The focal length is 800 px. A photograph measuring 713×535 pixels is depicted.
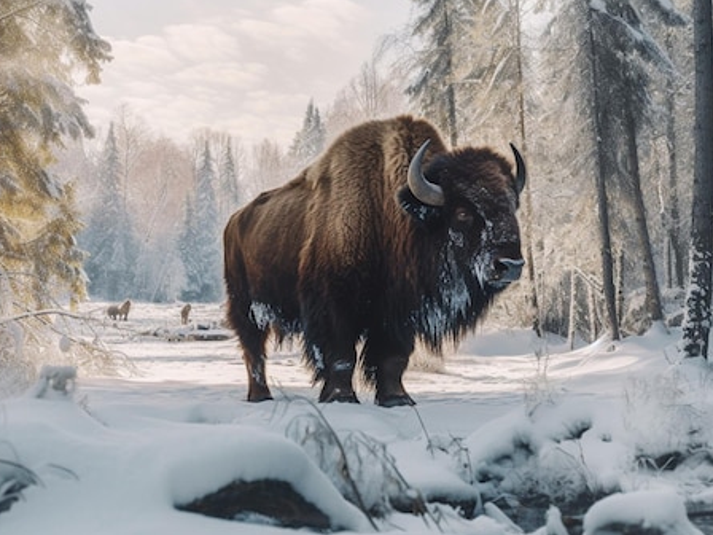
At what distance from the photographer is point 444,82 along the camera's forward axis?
25.5 m

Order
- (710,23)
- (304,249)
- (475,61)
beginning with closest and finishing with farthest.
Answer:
(304,249) < (710,23) < (475,61)

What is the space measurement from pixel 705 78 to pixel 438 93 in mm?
16158

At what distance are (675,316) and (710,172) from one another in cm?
1565

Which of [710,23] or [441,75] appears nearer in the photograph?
[710,23]

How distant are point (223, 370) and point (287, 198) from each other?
6.59m

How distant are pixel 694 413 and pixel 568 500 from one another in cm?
148

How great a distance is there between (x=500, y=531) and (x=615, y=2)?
19563mm

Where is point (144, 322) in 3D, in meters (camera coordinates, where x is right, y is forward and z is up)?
(-9.80, 36.96, -2.53)

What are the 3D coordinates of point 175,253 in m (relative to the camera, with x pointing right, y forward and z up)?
(-14.98, 66.45, 1.12)

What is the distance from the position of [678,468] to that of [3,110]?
11978 millimetres

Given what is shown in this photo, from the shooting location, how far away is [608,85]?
2035cm

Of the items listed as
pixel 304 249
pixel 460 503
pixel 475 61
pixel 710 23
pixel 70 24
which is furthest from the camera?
pixel 475 61

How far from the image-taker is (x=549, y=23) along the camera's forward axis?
2131 centimetres

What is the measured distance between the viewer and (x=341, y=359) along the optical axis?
7.81m

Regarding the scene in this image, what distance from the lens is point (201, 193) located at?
237ft

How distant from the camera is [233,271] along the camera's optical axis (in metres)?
10.1

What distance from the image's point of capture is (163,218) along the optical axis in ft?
237

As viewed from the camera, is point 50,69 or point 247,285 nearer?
point 247,285

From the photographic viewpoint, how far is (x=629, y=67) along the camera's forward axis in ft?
66.5

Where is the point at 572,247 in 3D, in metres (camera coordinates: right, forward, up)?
(6.03, 22.56, 0.56)

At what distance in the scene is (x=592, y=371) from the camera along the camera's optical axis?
13958 millimetres

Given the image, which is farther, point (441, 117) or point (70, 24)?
point (441, 117)
